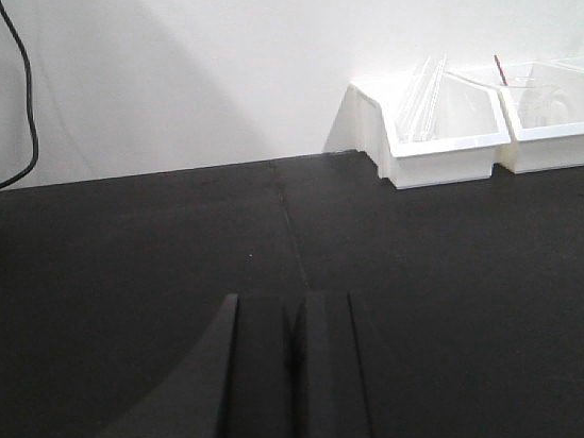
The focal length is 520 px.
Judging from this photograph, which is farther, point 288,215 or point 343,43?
point 343,43

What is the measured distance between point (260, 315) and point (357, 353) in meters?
0.023

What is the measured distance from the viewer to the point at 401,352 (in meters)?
0.397

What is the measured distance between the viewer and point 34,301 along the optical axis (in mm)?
511

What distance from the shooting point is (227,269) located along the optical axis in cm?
53.7

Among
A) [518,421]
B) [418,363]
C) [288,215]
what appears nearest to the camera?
[518,421]

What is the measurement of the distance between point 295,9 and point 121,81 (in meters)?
0.285

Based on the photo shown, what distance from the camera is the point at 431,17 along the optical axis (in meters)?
0.811

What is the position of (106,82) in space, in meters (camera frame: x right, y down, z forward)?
(-0.280, -0.208, 0.791)

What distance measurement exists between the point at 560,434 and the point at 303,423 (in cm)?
30.4

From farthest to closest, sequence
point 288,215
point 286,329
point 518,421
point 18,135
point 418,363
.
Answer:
point 18,135, point 288,215, point 418,363, point 518,421, point 286,329

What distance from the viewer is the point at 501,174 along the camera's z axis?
70.6cm

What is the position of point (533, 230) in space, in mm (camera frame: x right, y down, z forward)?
(255, 11, 558)

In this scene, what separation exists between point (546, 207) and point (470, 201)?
0.268ft

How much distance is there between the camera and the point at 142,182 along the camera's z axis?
0.814 metres

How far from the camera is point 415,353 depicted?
39.5cm

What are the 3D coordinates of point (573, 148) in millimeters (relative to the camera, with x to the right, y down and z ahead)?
(371, -93, 692)

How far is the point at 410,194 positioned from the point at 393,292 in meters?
0.236

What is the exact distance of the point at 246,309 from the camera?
4.25 inches

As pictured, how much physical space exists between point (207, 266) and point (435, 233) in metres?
0.246

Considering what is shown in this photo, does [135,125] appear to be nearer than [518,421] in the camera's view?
No

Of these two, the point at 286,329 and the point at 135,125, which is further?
the point at 135,125

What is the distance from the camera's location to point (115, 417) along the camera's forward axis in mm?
362
